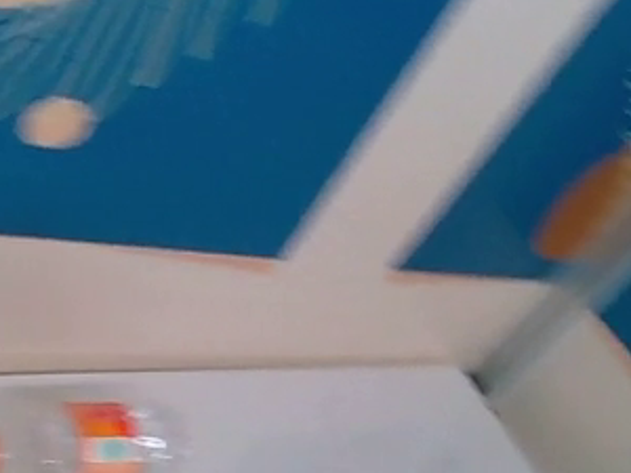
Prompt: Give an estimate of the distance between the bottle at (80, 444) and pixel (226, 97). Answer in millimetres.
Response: About 237 mm, straight-line.

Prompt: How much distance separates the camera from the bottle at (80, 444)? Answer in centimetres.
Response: 50.5 cm or so.

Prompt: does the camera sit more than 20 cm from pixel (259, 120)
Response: Yes.

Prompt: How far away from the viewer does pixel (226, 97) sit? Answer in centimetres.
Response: That's 51.8 cm.

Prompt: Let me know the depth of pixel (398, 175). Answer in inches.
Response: Around 25.9 in.

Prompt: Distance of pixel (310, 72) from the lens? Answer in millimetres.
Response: Its depth is about 537 mm.

